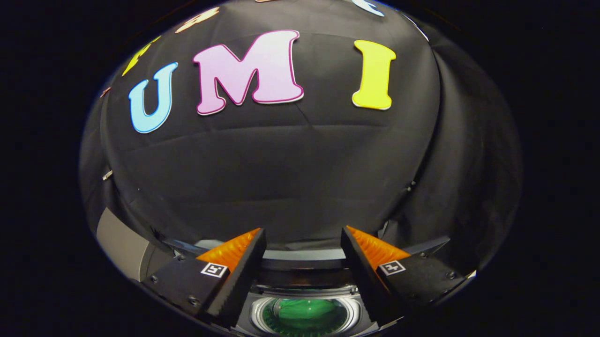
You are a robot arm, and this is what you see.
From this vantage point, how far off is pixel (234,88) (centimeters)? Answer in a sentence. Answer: That's 15.0 cm.
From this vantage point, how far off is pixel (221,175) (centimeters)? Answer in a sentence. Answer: That's 22.6 cm.
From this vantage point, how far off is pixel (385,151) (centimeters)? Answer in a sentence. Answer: That's 25.9 cm.
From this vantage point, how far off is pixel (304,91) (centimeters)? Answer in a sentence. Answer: That's 17.4 cm.
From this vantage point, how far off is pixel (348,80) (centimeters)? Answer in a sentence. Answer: That's 17.2 cm.
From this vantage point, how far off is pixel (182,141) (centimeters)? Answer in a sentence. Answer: That's 17.2 cm.
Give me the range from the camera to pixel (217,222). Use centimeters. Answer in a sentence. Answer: The depth is 30.2 cm.
